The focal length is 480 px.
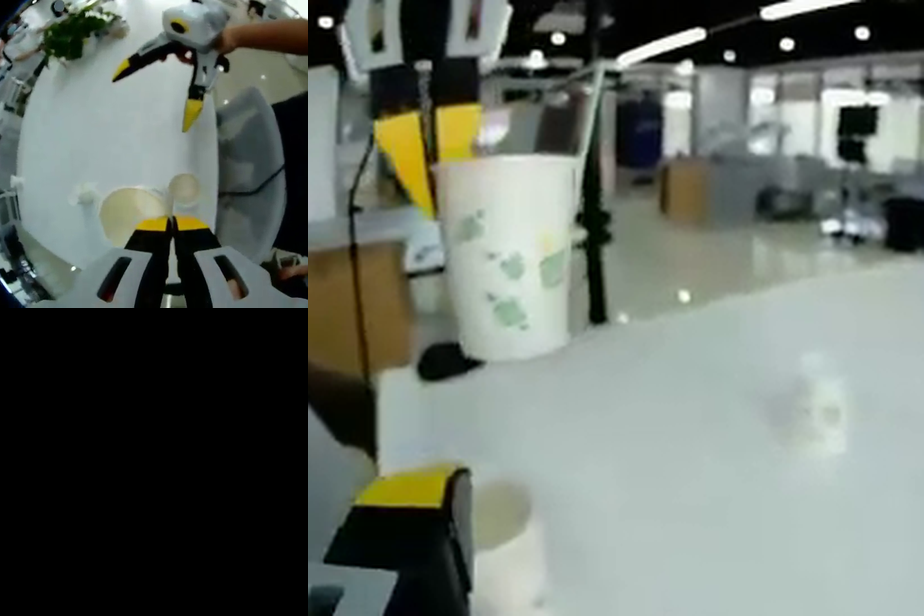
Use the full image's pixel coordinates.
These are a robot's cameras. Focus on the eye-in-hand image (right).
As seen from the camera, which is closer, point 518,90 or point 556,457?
point 556,457

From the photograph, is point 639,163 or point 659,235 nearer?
point 659,235

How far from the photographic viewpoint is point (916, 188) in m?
3.86

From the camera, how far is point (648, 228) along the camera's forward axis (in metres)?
5.50

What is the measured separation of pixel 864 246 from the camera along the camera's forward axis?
439.6 centimetres

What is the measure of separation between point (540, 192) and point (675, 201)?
547.2 centimetres

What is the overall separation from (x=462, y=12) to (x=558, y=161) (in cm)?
8.5

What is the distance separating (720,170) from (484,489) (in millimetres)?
5301

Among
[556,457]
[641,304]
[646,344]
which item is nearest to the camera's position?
[556,457]

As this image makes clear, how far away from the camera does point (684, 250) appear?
4.58 metres

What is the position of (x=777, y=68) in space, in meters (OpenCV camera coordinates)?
(1.815, -2.893, 4.974)

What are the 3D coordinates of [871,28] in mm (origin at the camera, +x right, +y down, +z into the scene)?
(2863, -3371, 4359)

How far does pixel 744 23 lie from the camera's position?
482.2cm

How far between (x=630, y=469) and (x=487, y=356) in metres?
0.25

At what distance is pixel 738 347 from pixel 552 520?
0.39m

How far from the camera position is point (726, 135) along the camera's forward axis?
5.26 meters

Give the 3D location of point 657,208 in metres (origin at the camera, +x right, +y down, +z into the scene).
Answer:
(0.505, -1.250, 5.886)

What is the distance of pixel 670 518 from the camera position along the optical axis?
0.35 m

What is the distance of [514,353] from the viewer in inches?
8.34

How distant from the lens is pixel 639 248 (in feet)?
15.45

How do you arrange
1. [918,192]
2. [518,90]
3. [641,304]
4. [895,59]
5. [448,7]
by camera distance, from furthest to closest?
[518,90] > [895,59] > [918,192] > [641,304] > [448,7]

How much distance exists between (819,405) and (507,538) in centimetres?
29.8

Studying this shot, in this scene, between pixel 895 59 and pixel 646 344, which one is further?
pixel 895 59
